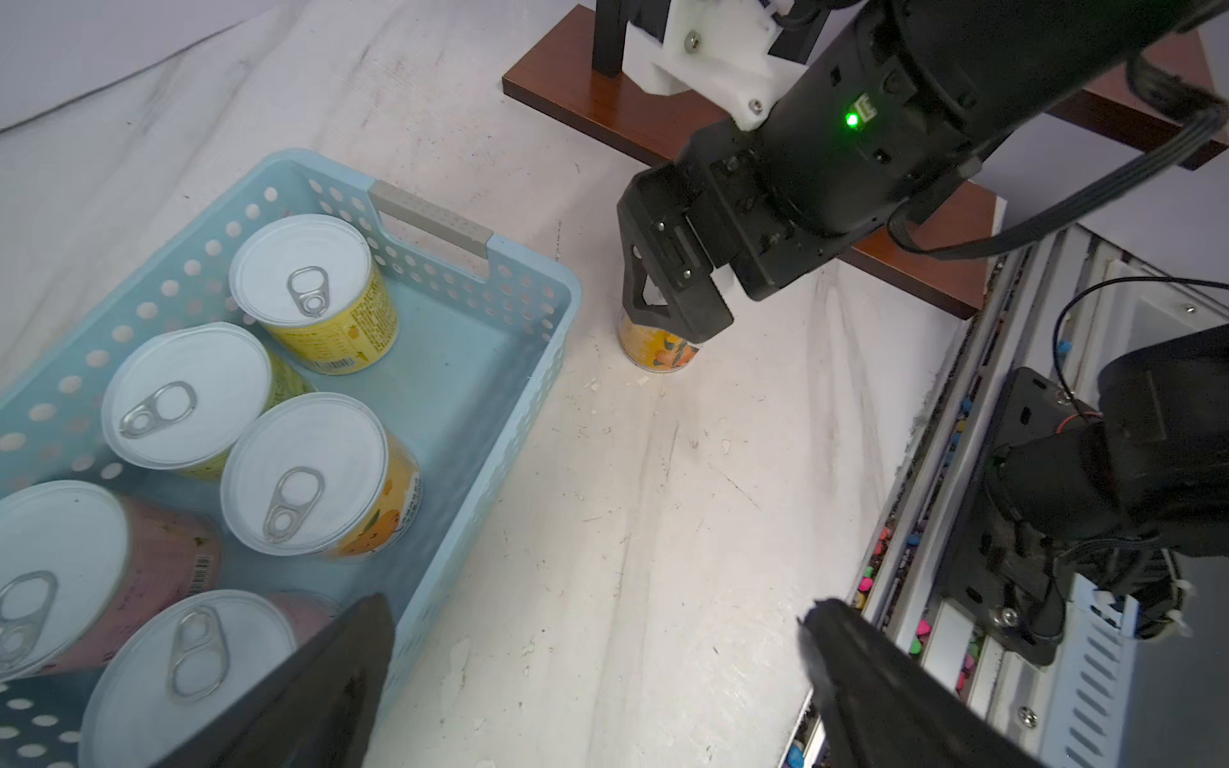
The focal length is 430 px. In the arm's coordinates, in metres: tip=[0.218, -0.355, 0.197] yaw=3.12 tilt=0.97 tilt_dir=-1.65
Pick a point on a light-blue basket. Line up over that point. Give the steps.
Light-blue basket: at (463, 379)
Where the gripper would land: (578, 625)
Offset right in the image ≈ -0.085 m
Offset up in the image ≈ 0.142 m
Image right, in the arm's axes = (cos(yaw), sin(yaw)) = (cos(3.12), sin(3.12)) = (-1.000, 0.022)
Image up, in the arm's axes = (-sin(yaw), cos(yaw)) = (-0.022, -1.000)
Move = offset right · image right + offset up · image up = -0.085 · (-1.000, 0.022) + 0.142 · (-0.022, -1.000) = (0.082, -0.144) m
New position = tip + move = (0.218, -0.355) + (0.082, -0.144) = (0.300, -0.499) m
Length of the move = √(0.082² + (-0.144)²) = 0.166 m
Lined up before moving (within 0.02 m)? 0.166 ≥ 0.02, so no
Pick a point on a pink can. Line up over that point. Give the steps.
Pink can: at (100, 558)
Where the gripper would land: (578, 625)
Offset right in the image ≈ -0.213 m
Offset up in the image ≈ 0.023 m
Image right, in the arm's axes = (cos(yaw), sin(yaw)) = (cos(3.12), sin(3.12)) = (-1.000, 0.022)
Image up, in the arm's axes = (-sin(yaw), cos(yaw)) = (-0.022, -1.000)
Move = offset right · image right + offset up · image up = -0.213 · (-1.000, 0.022) + 0.023 · (-0.022, -1.000) = (0.212, -0.028) m
New position = tip + move = (0.218, -0.355) + (0.212, -0.028) = (0.430, -0.383) m
Length of the move = √(0.212² + (-0.028)²) = 0.214 m
Lined up before moving (within 0.02 m)? 0.214 ≥ 0.02, so no
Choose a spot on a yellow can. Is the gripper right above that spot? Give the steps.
Yellow can: at (305, 276)
Where the gripper would land: (578, 625)
Offset right in the image ≈ -0.168 m
Offset up in the image ≈ 0.169 m
Image right, in the arm's axes = (cos(yaw), sin(yaw)) = (cos(3.12), sin(3.12)) = (-1.000, 0.022)
Image up, in the arm's axes = (-sin(yaw), cos(yaw)) = (-0.022, -1.000)
Move = offset right · image right + offset up · image up = -0.168 · (-1.000, 0.022) + 0.169 · (-0.022, -1.000) = (0.164, -0.173) m
New position = tip + move = (0.218, -0.355) + (0.164, -0.173) = (0.382, -0.528) m
Length of the move = √(0.164² + (-0.173)²) = 0.238 m
Lined up (within 0.02 m)? 0.238 ≥ 0.02, so no
